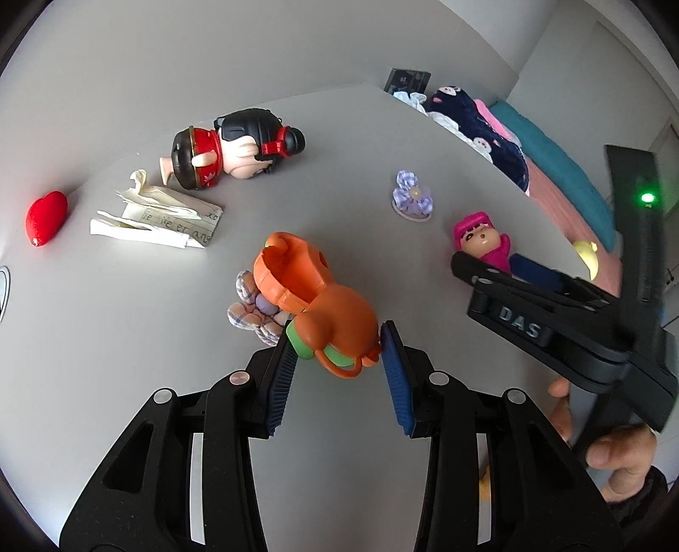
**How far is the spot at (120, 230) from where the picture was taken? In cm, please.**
13

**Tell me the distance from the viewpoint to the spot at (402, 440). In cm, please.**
12

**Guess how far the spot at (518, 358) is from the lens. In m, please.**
0.17

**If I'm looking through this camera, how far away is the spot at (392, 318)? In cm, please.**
16

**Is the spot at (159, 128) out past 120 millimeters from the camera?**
Yes

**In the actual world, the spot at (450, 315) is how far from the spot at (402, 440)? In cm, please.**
9

